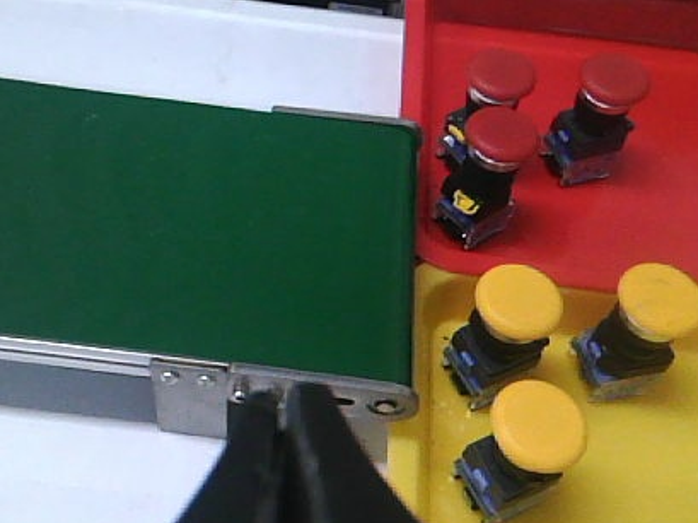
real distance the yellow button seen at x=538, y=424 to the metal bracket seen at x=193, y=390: 5.7 inches
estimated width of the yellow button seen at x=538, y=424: 1.4 inches
